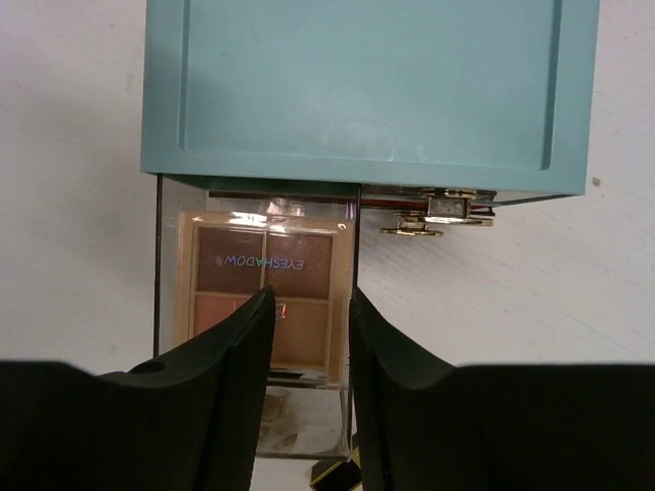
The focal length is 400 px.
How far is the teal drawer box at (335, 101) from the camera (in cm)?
14.3
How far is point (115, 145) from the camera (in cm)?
29.0
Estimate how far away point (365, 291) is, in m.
0.294
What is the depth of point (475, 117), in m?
0.145
